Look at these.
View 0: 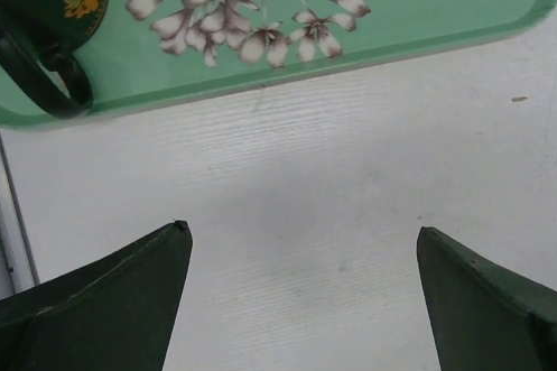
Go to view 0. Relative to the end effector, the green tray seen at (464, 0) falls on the right.
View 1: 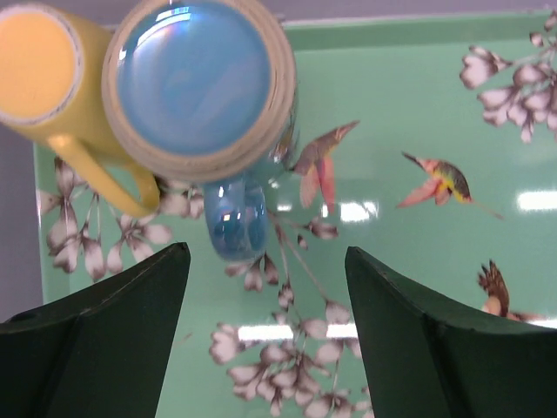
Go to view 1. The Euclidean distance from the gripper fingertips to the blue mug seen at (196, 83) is 8 cm.
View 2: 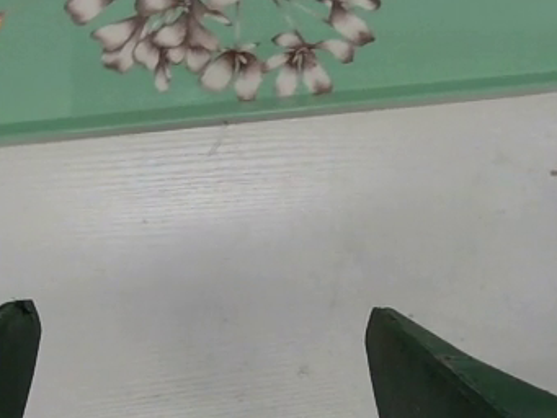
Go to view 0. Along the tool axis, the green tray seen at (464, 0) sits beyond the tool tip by 24 cm.
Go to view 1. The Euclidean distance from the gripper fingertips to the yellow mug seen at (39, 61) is 14 cm.
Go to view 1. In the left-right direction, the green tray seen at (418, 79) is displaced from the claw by 10 cm right.
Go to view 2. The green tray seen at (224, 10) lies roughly 26 cm from the fingertips.
